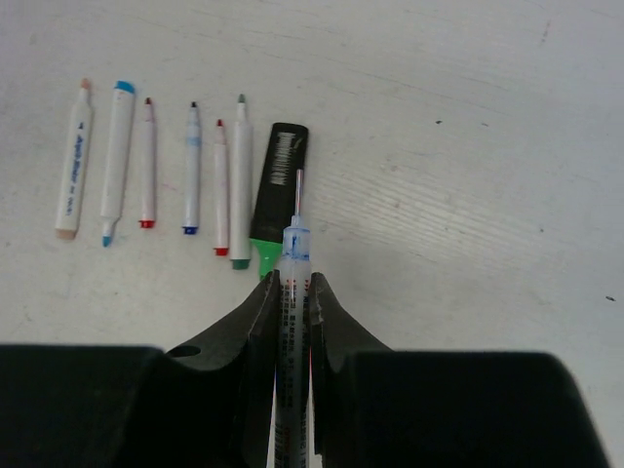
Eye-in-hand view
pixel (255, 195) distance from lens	24.6 cm.
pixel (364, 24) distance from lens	23.6 cm.
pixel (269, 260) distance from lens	23.3 cm.
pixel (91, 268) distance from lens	26.7 cm.
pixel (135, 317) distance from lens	26.1 cm.
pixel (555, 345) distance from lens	21.4 cm.
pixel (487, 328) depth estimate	22.1 cm.
